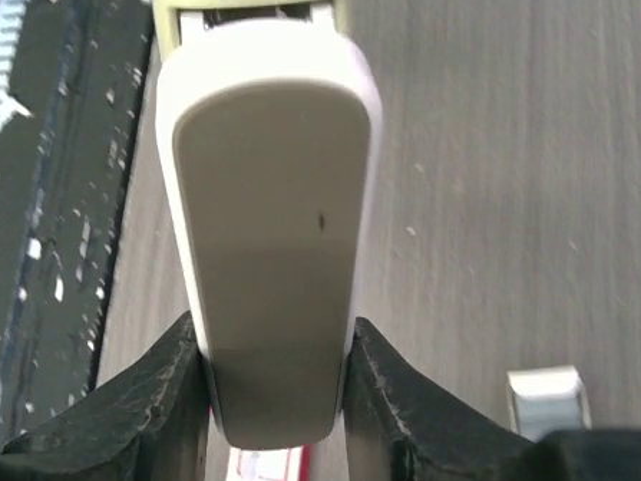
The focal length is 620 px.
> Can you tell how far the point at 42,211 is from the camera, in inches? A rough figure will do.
15 inches
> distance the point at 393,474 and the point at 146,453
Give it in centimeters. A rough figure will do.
3 centimeters
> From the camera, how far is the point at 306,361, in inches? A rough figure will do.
5 inches
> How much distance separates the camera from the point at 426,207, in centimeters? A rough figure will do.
33 centimeters
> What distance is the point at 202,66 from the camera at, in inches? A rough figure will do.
3 inches
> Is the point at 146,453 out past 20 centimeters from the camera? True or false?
false
